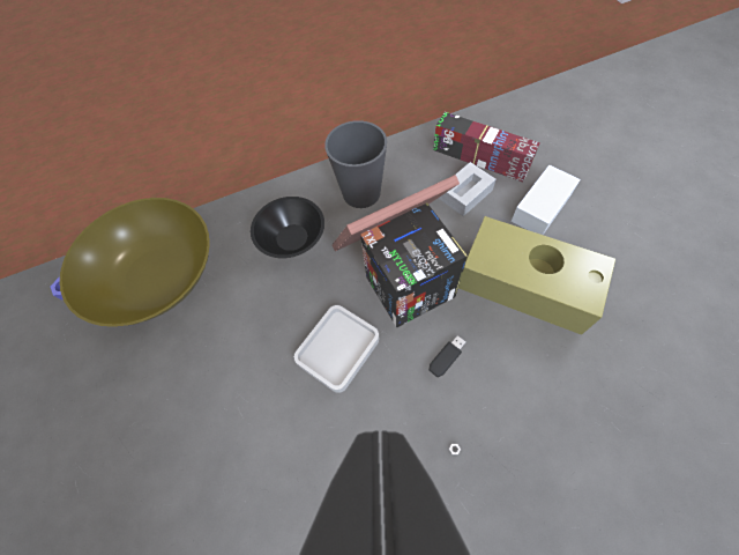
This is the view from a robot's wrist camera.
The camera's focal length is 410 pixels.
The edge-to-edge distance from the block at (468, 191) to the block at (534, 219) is 45 millimetres.
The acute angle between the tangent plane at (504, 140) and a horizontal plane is 1°.
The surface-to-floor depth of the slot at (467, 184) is 15 millimetres.
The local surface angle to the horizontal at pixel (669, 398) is 0°.
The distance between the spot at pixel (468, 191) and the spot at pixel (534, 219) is 89 millimetres.
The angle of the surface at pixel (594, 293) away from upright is 90°.
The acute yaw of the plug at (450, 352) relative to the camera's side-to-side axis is 48°.
